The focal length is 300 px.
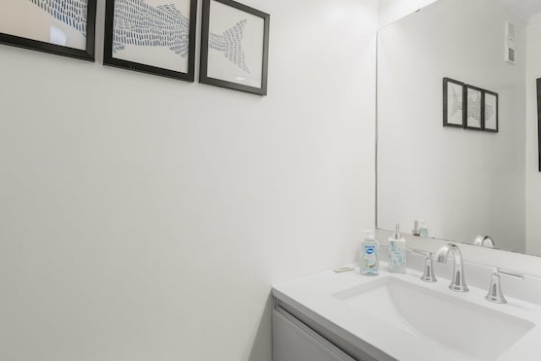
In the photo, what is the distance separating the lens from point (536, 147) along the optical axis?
0.95 metres

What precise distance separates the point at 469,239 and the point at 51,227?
4.53 ft

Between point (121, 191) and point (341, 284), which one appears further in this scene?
point (341, 284)

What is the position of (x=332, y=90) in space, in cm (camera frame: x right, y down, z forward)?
(28, -40, 130)

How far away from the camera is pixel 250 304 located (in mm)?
1090

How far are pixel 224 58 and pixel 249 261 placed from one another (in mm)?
716

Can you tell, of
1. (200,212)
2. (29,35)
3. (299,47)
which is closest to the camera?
(29,35)

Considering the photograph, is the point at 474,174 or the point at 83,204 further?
the point at 474,174

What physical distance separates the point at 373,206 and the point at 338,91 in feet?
1.92

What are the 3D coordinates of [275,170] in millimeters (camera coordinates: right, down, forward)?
(21, -38, 1141)

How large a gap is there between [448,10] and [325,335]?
134cm

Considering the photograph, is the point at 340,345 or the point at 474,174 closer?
the point at 340,345

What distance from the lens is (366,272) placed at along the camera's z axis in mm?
1237

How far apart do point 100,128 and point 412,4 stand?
4.52ft

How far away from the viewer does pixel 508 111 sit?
1.01m

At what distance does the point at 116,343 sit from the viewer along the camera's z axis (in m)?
0.87

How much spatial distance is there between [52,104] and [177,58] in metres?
0.36

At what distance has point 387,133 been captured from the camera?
142cm

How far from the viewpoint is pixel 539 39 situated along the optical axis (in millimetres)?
934

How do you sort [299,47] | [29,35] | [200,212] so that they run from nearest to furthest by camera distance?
[29,35]
[200,212]
[299,47]

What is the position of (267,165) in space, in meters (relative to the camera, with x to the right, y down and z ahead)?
(-0.01, -0.06, 1.12)

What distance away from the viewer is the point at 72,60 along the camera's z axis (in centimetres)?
81

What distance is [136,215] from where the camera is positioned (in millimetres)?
892
